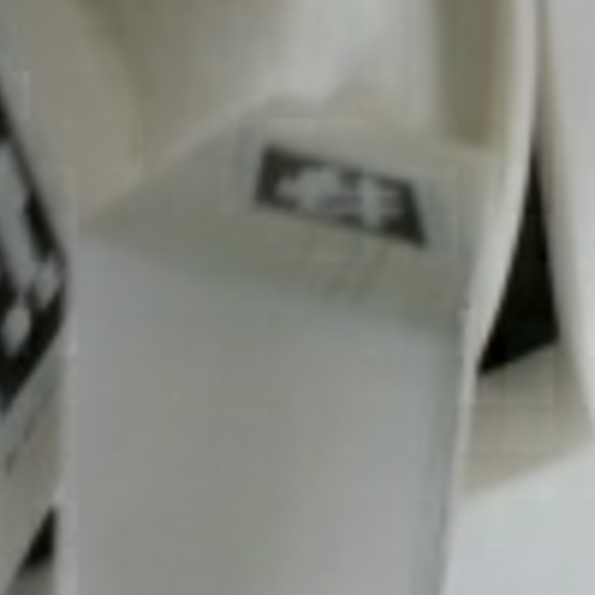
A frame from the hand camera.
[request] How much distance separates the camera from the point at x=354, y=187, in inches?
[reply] 4.8 inches
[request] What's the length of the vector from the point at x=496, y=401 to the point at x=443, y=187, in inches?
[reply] 2.1 inches
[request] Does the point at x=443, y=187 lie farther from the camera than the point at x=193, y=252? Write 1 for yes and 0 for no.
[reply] 1
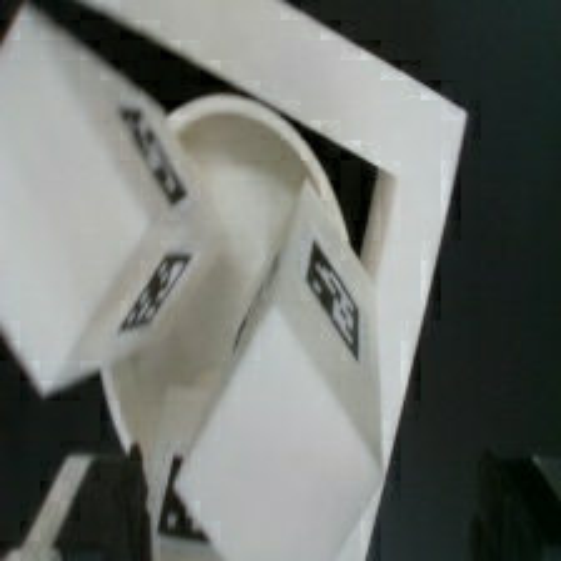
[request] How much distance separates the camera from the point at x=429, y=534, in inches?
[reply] 7.9 inches
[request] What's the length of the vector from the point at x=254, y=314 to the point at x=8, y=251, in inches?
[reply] 2.3 inches
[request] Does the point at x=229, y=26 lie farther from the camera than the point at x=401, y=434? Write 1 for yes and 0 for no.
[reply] 0
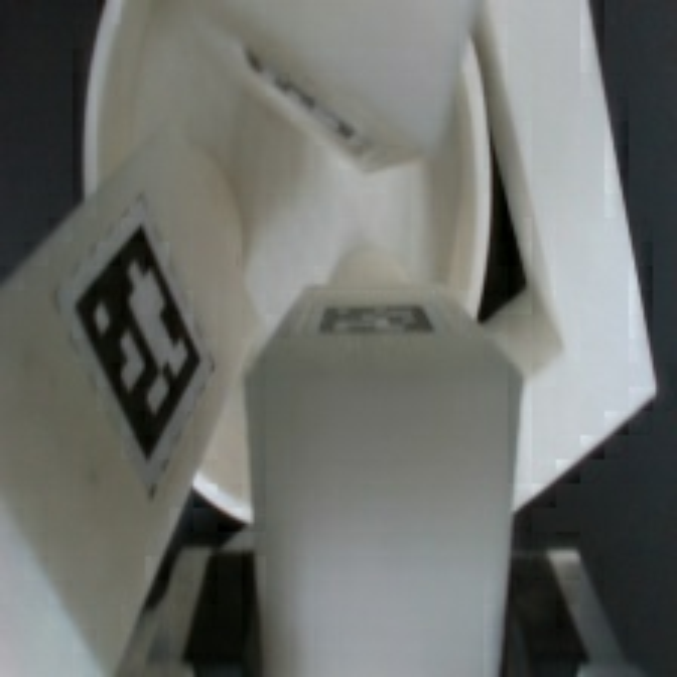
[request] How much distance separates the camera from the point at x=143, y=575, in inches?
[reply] 3.2 inches
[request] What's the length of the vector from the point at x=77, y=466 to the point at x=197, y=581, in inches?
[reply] 0.9 inches
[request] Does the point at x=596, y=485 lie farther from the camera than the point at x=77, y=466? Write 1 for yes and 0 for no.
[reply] 1
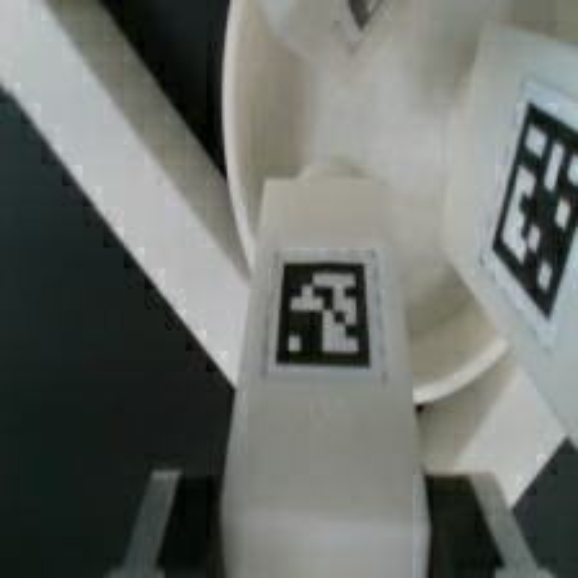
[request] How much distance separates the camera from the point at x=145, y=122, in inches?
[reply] 5.1 inches
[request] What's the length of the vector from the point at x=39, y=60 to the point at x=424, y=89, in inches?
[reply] 4.7 inches
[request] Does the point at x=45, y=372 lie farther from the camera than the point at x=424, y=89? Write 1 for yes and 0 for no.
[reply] 1
